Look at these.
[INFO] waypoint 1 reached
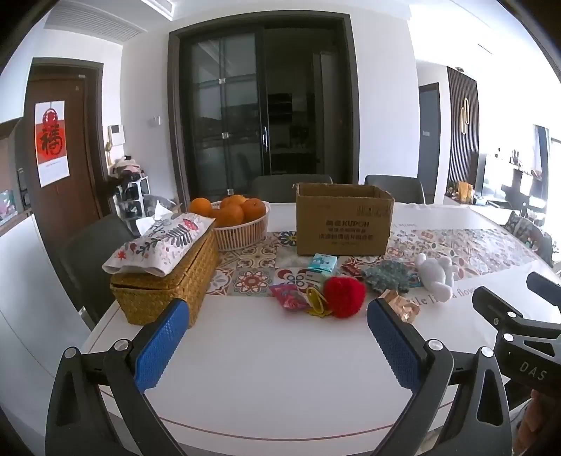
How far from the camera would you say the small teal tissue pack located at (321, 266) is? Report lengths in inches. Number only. 17.7
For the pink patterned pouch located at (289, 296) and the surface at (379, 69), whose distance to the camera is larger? surface at (379, 69)
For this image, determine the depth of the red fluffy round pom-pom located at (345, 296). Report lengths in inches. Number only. 13.2
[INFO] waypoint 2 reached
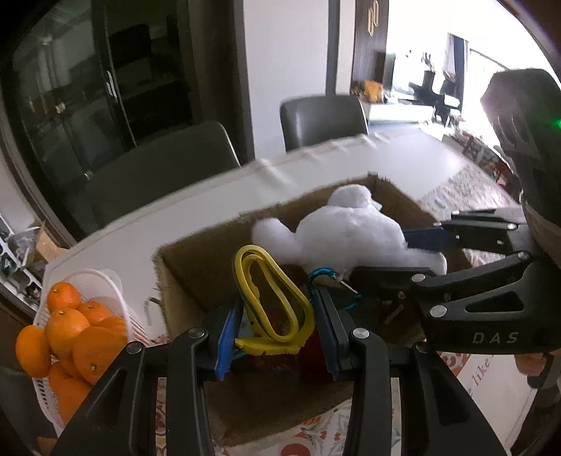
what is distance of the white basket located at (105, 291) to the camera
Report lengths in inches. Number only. 9.0
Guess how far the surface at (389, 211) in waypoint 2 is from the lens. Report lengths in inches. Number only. 8.5
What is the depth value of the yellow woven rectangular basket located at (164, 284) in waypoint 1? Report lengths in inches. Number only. 11.9
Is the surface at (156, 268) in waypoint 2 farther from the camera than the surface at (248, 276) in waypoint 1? no
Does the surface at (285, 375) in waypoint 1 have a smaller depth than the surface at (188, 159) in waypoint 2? yes
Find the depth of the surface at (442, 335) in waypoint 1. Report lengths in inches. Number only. 10.6
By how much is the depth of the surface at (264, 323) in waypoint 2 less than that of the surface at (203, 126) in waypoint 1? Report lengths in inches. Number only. 59.8
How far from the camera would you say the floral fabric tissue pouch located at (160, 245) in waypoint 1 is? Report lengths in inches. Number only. 12.0
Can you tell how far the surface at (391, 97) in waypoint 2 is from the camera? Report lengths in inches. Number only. 88.6
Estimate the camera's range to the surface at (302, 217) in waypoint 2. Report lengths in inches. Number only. 7.8
